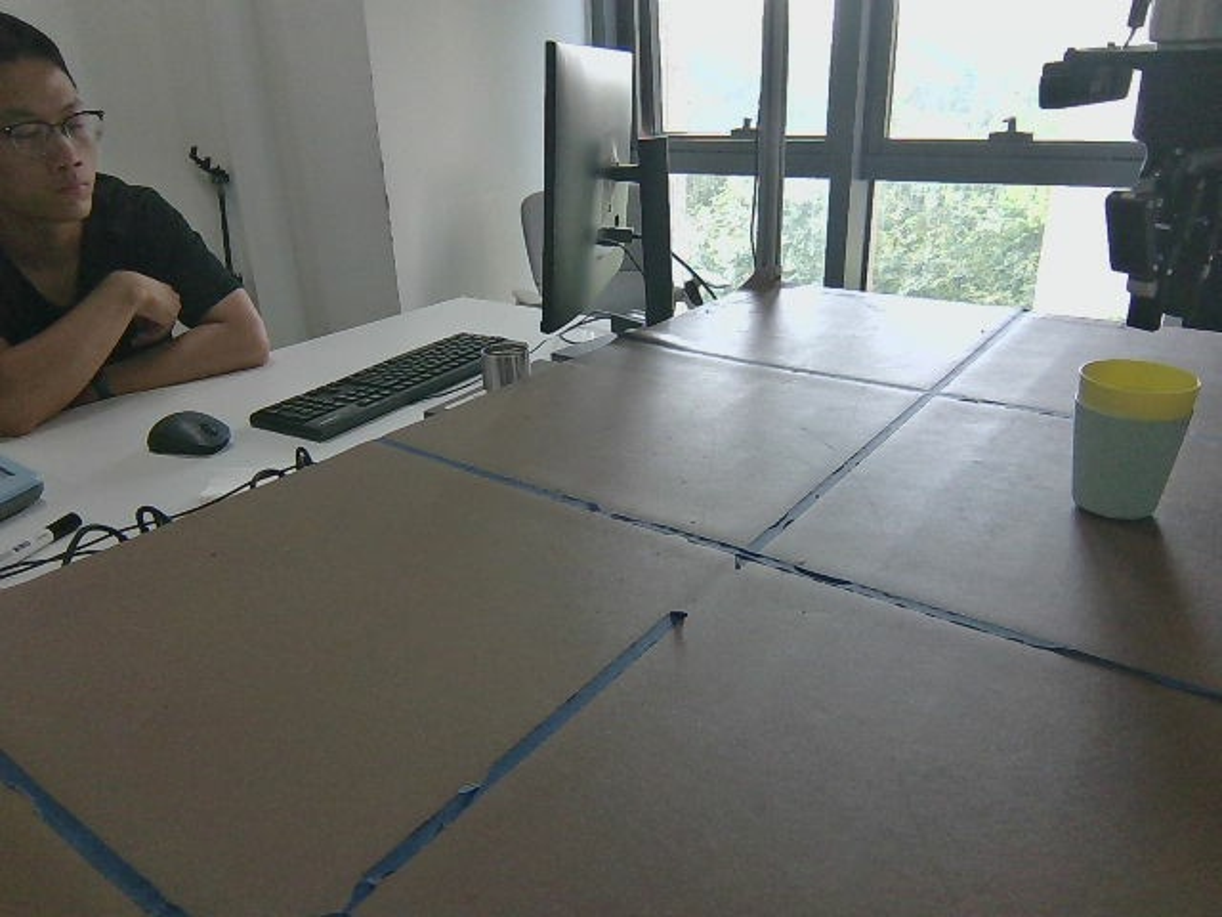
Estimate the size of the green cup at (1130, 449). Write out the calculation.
Physical size ≈ 11.7 cm
Edges: (1123, 519), (1141, 362)
Apparent size = √((1141 - 1123)² + (519 - 362)²) = 158 px
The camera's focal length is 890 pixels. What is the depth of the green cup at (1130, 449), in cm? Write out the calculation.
Depth = focal length · physical size / apparent size = 890 · 11.7 / 158 = 65.9 cm
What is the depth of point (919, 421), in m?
0.840
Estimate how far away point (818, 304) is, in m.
1.269
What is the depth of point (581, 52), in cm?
99.1
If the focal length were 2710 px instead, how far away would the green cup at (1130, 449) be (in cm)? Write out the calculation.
Depth = focal length · physical size / apparent size = 2710 · 11.7 / 158 = 200.7 cm
